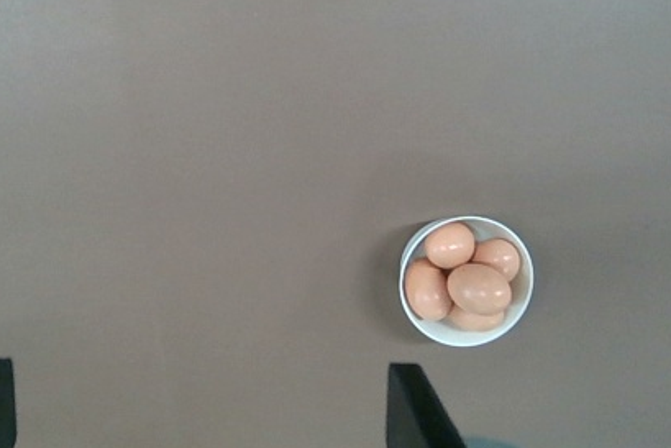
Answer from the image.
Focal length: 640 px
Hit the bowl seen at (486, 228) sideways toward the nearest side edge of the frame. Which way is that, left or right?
Right
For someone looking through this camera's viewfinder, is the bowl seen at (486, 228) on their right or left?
Right
